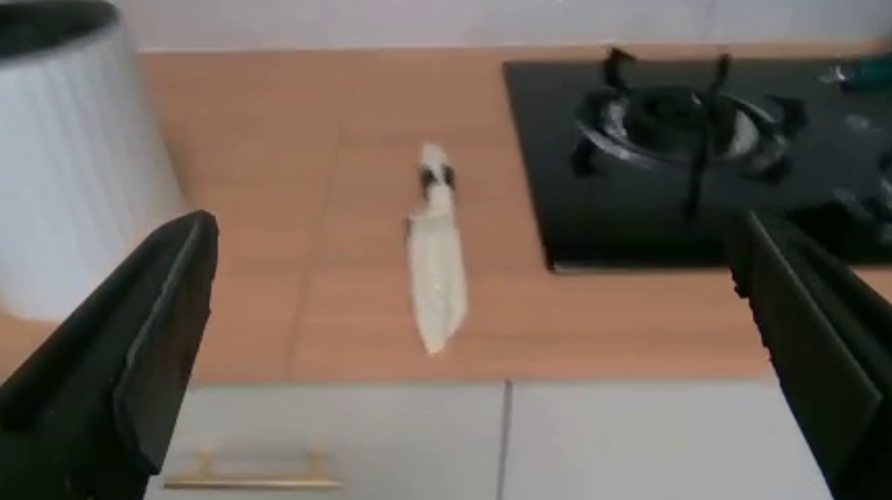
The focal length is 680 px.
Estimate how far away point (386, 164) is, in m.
0.67
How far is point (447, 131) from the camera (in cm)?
72.0
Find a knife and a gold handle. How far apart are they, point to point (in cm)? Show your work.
Knife: at (432, 225), depth ≈ 55.7 cm
Gold handle: at (316, 480), depth ≈ 53.8 cm
Offset in the image plane ≈ 22.3 cm
Depth offset = 55.7 − 53.8 = 1.9 cm
Total distance = √(offset in the image plane² + depth offset²) = √(22.3² + 1.9²) = 22.4 cm
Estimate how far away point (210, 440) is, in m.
0.52
